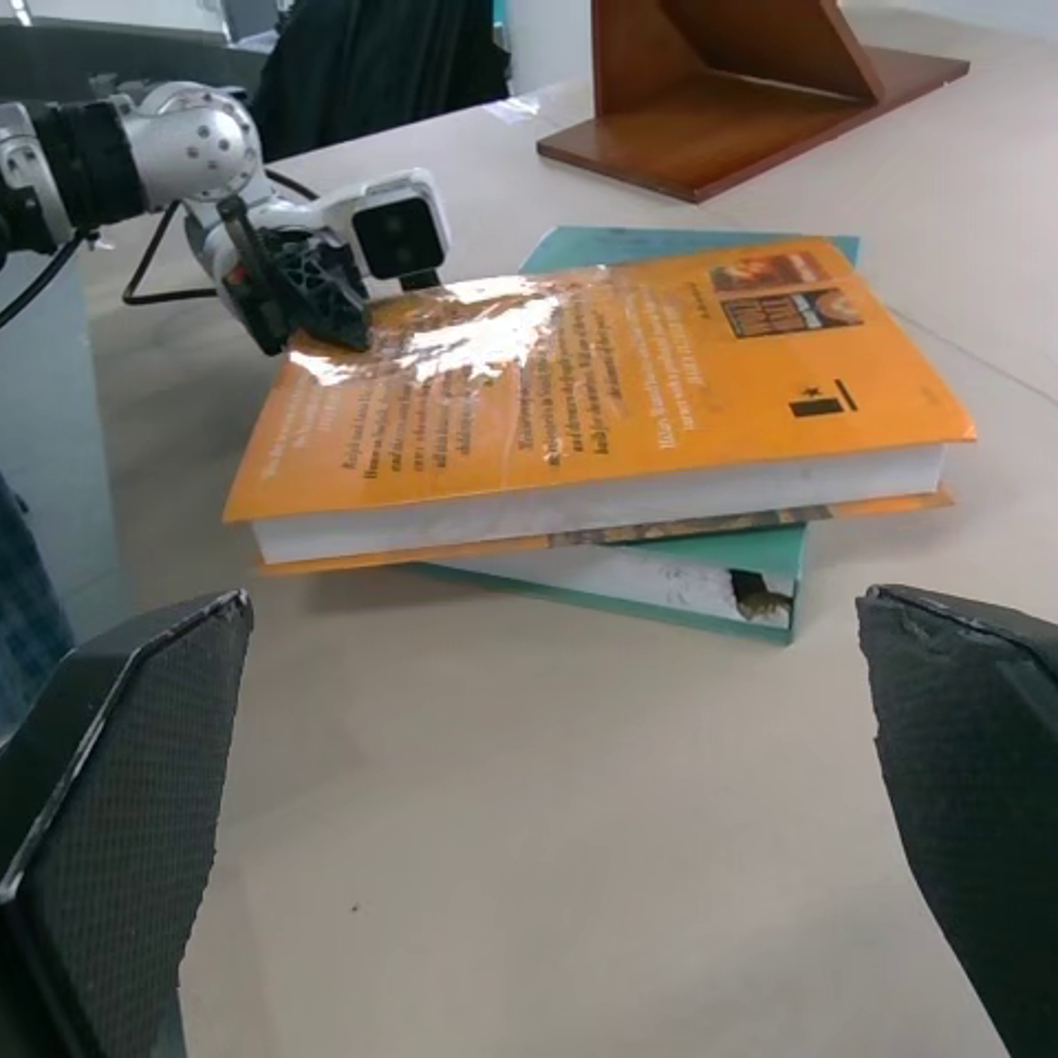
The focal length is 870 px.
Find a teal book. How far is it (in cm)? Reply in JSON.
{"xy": [721, 583], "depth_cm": 28.1}
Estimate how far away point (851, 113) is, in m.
0.587
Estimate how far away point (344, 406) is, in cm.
33.8
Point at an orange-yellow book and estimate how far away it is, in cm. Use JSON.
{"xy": [717, 384], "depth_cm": 30.5}
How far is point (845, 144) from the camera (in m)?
0.570
